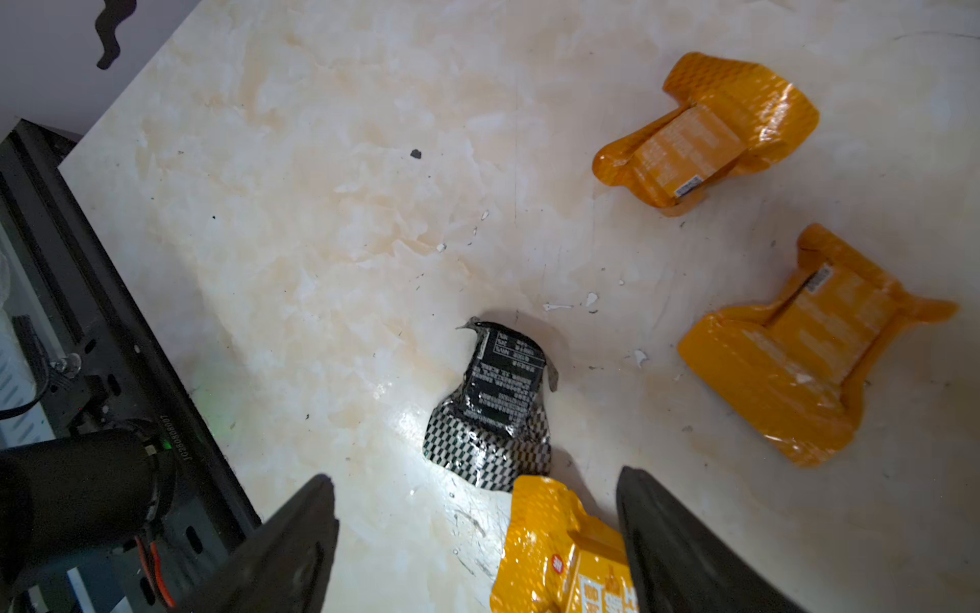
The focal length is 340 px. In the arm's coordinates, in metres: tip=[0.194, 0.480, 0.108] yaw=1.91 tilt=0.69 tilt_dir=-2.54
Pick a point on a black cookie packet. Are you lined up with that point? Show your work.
Black cookie packet: at (488, 439)
Where the gripper would land if lowered straight down: (512, 439)
Offset right in the picture ≈ -0.012 m
Offset up in the picture ≈ 0.000 m
Picture right, in the arm's axes = (cos(yaw), sin(yaw)) = (cos(1.91), sin(1.91)) = (-0.333, 0.943)
Picture up, in the arm's axes = (-sin(yaw), cos(yaw)) = (-0.943, -0.333)
Move = offset right × picture right + offset up × picture up = -0.012 × (-0.333, 0.943) + 0.000 × (-0.943, -0.333) = (0.004, -0.011) m
New position = tip + move = (0.194, 0.480) + (0.004, -0.011) = (0.198, 0.469) m
Length of the move = √(0.004² + (-0.011)²) = 0.012 m
Lined up (within 0.02 m)? 0.012 < 0.02, so yes
